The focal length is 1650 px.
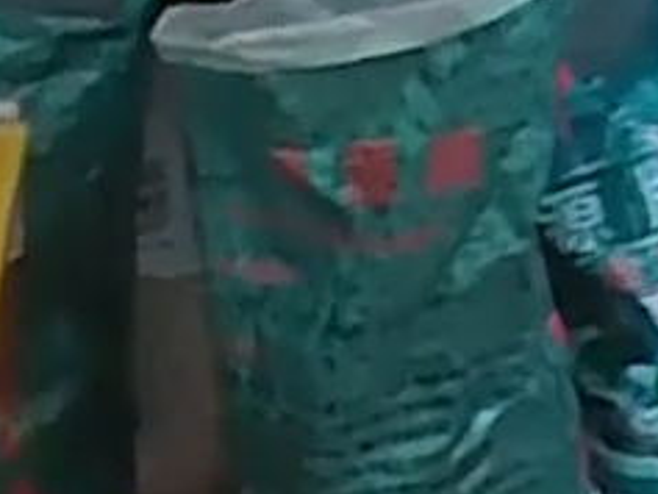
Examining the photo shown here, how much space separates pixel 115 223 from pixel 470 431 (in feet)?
1.054

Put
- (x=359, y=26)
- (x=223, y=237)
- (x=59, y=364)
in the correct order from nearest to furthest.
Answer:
1. (x=359, y=26)
2. (x=223, y=237)
3. (x=59, y=364)

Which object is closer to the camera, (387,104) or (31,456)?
(387,104)

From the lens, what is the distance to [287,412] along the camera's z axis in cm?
116.4

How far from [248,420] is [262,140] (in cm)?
20.0

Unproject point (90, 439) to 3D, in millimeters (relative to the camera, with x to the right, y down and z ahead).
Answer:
(-199, 161, 1365)

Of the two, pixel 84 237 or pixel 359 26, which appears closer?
pixel 359 26

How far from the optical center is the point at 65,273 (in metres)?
1.272

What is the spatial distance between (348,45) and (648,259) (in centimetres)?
33.5

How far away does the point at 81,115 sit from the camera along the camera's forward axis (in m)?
1.232

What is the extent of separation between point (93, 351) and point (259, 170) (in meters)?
0.269

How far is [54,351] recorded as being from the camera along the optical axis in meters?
1.308

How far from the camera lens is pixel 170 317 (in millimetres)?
1342

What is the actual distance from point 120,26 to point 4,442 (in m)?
0.355

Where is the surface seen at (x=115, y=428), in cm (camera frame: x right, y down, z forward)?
(-17.9, 15.2, 137.1)

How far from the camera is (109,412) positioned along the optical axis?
1.360 metres

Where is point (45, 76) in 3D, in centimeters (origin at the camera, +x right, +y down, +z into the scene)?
(-21.0, -12.6, 121.4)

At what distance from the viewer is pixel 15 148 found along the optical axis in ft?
3.970

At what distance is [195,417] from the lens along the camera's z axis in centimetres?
139.7

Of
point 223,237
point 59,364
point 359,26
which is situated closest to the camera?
point 359,26

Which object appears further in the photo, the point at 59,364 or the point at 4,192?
the point at 59,364

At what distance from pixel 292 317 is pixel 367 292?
0.054 m

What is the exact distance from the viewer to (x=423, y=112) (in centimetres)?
109.3
